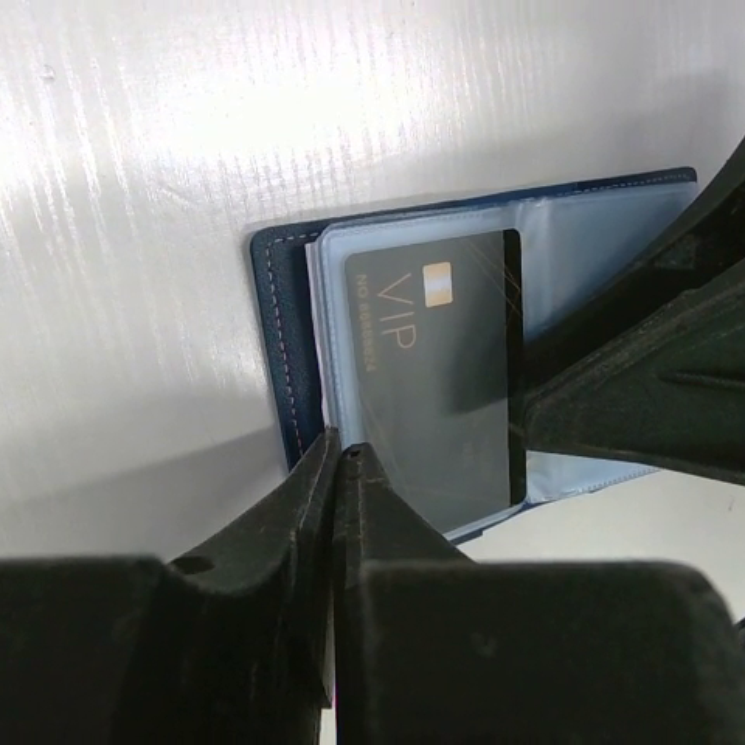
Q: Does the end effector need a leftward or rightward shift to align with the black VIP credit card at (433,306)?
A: right
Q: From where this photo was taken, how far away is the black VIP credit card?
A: about 15.9 centimeters
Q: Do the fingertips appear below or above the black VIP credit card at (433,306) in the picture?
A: below
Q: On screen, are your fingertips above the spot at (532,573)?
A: yes
